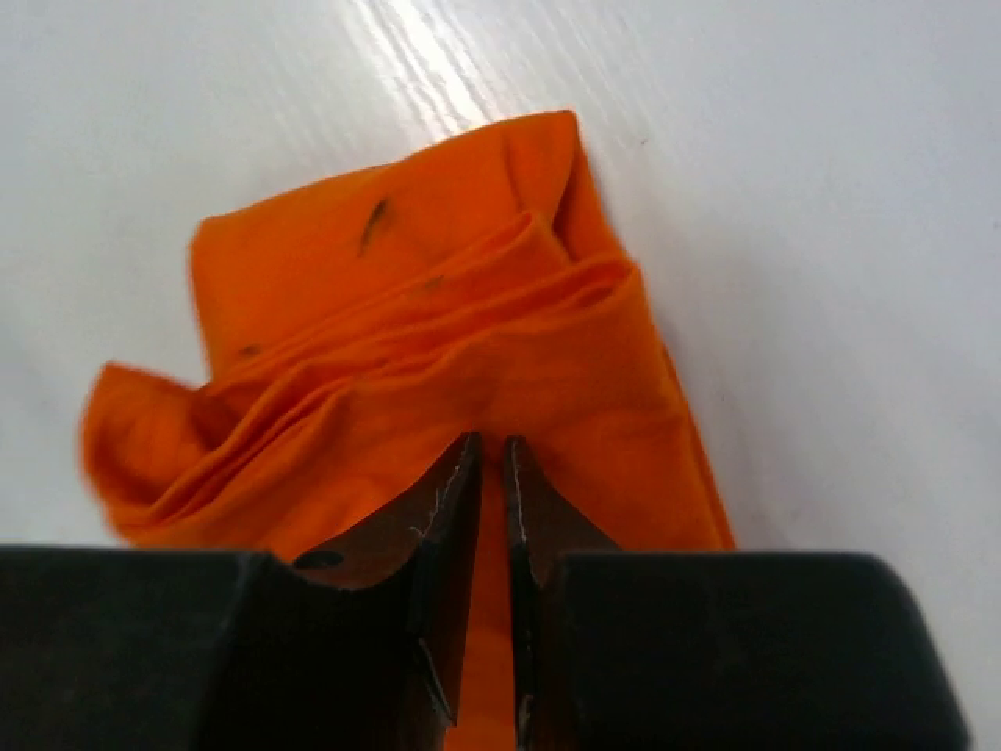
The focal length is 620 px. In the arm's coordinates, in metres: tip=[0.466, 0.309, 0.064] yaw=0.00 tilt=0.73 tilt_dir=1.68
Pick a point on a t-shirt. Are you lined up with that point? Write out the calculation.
T-shirt: at (455, 346)
Spot straight below the gripper: (490, 449)
Error right in the picture ≈ -0.007 m
Error up in the picture ≈ 0.026 m
Picture right, in the arm's axes = (cos(yaw), sin(yaw)) = (cos(0.00), sin(0.00)) = (1.000, 0.000)
Picture up, in the arm's axes = (-sin(yaw), cos(yaw)) = (0.000, 1.000)
Move = error right × picture right + error up × picture up = -0.007 × (1.000, 0.000) + 0.026 × (0.000, 1.000) = (-0.007, 0.026) m
New position = tip + move = (0.466, 0.309) + (-0.007, 0.026) = (0.459, 0.335) m
Length of the move = √((-0.007)² + 0.026²) = 0.027 m
Lined up (within 0.02 m)? 0.027 ≥ 0.02, so no
